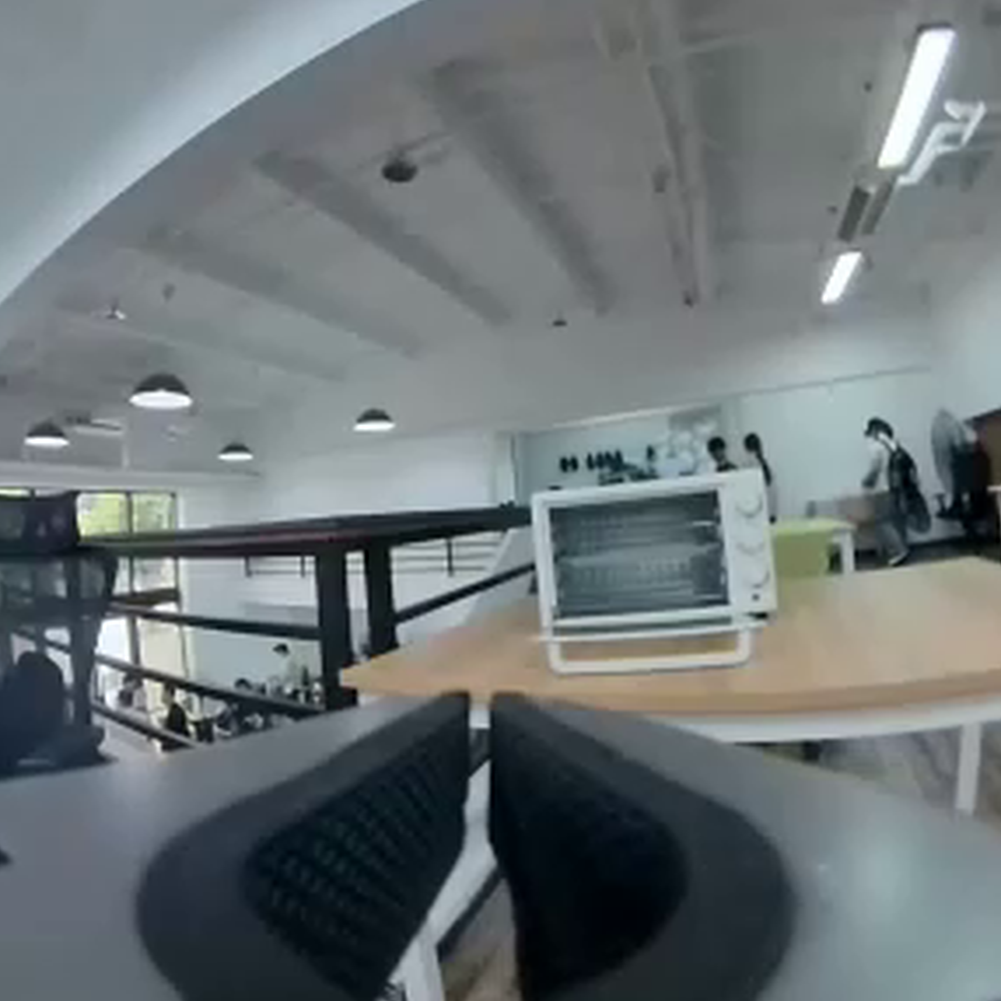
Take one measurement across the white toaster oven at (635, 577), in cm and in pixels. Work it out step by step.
Physical size ≈ 42.0 cm
Edges: (541, 588), (771, 563)
Size in pixels = √((771 − 541)² + (588 − 563)²) = 231 px
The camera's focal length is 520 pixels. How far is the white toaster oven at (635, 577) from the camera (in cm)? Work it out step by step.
Depth = focal length × physical size / size in pixels = 520 × 42.0 / 231 = 94.5 cm
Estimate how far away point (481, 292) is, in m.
6.02
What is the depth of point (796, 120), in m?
3.25
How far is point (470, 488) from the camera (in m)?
6.31
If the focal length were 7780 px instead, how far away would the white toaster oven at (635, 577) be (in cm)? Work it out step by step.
Depth = focal length × physical size / size in pixels = 7780 × 42.0 / 231 = 1414.5 cm
